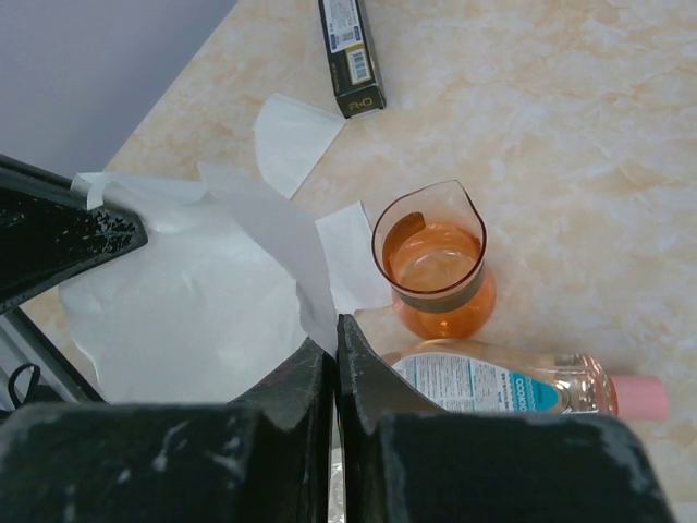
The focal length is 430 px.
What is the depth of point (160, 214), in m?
0.148
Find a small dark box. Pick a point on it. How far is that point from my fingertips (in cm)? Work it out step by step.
Where the fingertips would meet: pixel (337, 323), depth ≈ 14.9 cm
Small dark box: pixel (356, 84), depth ≈ 44.1 cm
Ahead = object depth - fingertip depth = 44.1 - 14.9 = 29.2 cm
Right of the fingertips ≈ 1.2 cm
Down from the fingertips ≈ -20.7 cm
Total distance = √(ahead² + right² + down²) = √(29.2² + 1.2² + (-20.7)²) = 35.8 cm
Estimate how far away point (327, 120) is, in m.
0.489
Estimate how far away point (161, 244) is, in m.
0.154
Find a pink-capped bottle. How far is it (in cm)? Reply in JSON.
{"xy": [463, 375], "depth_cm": 30.9}
